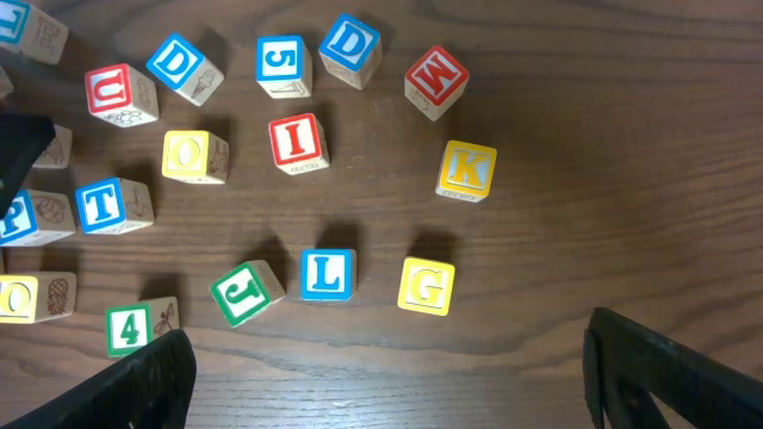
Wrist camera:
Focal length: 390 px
1. For a student exercise: find the displacement, in the gripper frame, from the fingertips to the red-faced cube at (x=121, y=89).
left by 171 mm, then up by 40 mm, then forward by 191 mm
2. Would lining up on the yellow-framed cube at (x=197, y=153) mean heading right? Yes or no?
no
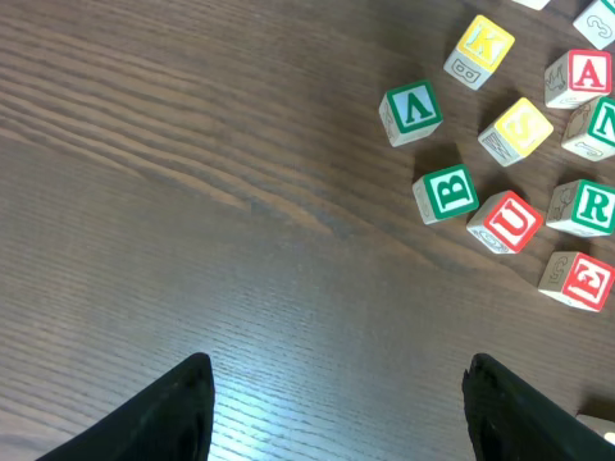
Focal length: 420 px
3. Would lining up on the red-faced cube at (x=505, y=223) mean heading right? Yes or no?
yes
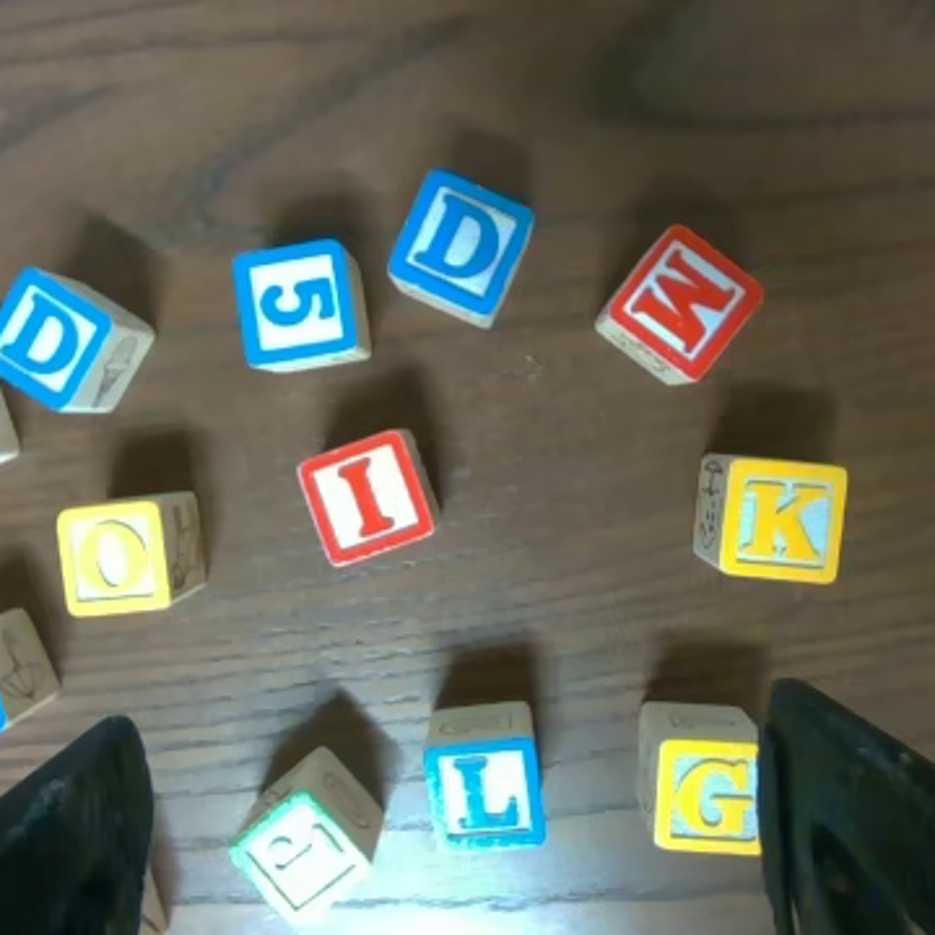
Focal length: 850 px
4. Would lining up on the yellow cube at (x=770, y=502) mean heading right? Yes or no?
yes
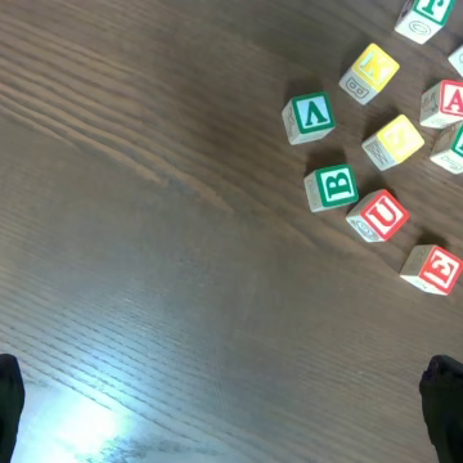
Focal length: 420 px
5. Would lining up on the red-faced cube at (x=377, y=217) mean heading right? Yes or no?
yes
